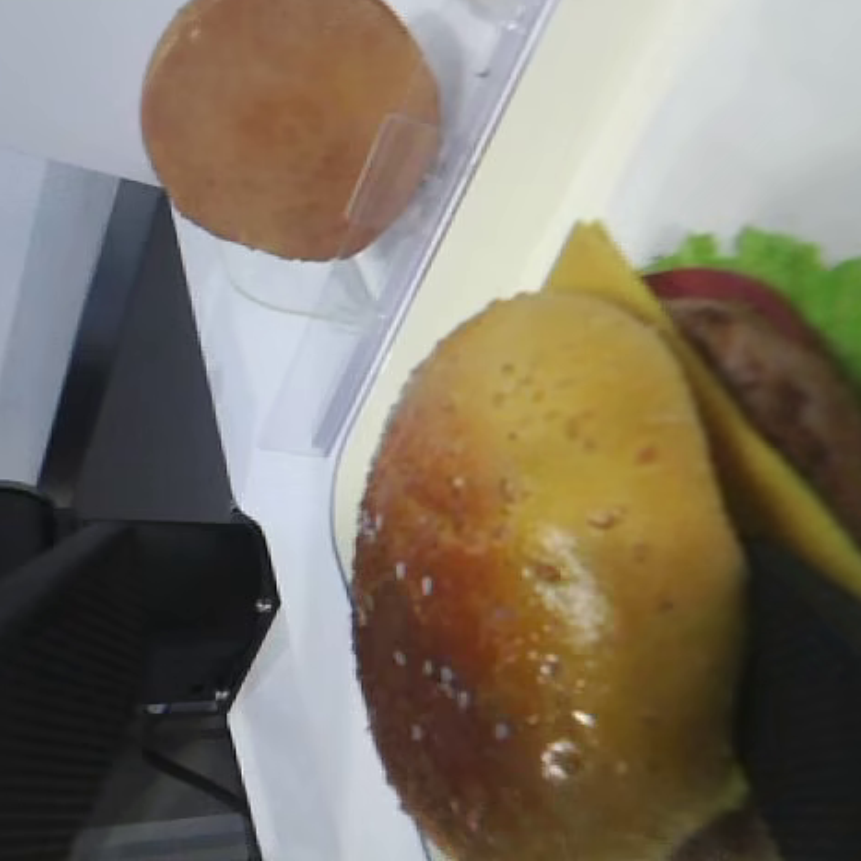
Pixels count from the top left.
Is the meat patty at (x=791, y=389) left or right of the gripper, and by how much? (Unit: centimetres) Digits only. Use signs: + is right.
4.9

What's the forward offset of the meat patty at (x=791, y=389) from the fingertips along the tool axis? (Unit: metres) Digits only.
0.012

